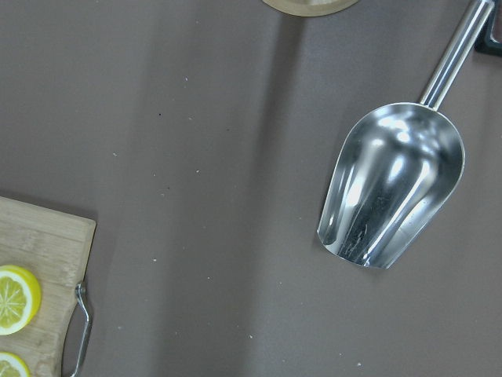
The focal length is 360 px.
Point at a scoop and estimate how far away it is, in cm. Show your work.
Location: (391, 184)
Edges: (385, 105), (464, 166)
Apparent size = √((464 − 385)² + (166 − 105)²) = 100 px
Physical size ≈ 8.2 cm
Depth = focal length × physical size ÷ apparent size = 360 × 8.2 ÷ 100 = 29.5 cm
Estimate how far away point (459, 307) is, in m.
0.332
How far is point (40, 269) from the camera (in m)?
0.347
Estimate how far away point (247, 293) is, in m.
0.347
